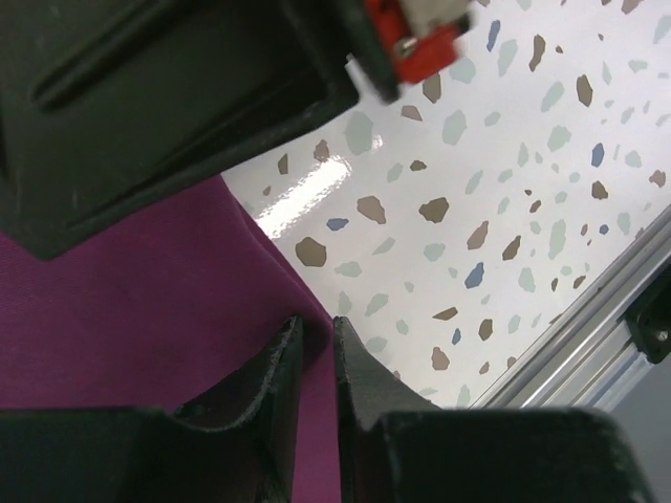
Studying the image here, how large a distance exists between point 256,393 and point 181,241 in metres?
0.082

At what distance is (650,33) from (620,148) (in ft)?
0.241

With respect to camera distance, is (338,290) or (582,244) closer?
(338,290)

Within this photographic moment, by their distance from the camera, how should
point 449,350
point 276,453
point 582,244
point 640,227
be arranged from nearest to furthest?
point 276,453
point 449,350
point 582,244
point 640,227

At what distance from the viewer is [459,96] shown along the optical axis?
8.86 inches

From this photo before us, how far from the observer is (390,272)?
238 millimetres

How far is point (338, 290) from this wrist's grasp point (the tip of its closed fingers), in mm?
80

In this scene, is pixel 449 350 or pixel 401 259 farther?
pixel 449 350

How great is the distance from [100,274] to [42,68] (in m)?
0.090

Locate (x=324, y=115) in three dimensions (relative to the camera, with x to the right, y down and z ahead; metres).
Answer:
(-0.003, -0.020, 0.060)

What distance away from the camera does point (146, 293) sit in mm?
145

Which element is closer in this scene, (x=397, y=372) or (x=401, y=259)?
(x=401, y=259)

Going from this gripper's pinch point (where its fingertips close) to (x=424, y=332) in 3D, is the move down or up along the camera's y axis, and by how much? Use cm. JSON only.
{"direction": "down", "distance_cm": 2.5}

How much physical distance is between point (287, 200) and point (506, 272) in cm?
15.9

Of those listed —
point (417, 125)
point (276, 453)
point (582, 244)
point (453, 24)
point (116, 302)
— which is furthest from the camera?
point (582, 244)

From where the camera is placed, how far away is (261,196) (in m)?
0.198

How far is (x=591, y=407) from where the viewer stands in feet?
1.134

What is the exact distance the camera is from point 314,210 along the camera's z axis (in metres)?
0.210

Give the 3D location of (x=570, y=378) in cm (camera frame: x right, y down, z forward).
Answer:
(18.6, 10.1, 32.9)

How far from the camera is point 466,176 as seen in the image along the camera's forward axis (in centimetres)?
24.1

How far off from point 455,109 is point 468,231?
72 millimetres

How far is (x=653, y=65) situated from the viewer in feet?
0.902

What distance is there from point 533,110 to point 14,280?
0.268 m

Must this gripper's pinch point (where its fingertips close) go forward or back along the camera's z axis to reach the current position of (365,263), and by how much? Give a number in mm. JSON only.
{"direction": "forward", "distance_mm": 82}

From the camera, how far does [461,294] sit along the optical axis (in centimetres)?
26.3

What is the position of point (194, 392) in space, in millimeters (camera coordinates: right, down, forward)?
(-58, 54, 158)

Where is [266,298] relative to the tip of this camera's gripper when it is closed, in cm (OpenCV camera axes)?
(-2.0, -0.8, 0.5)
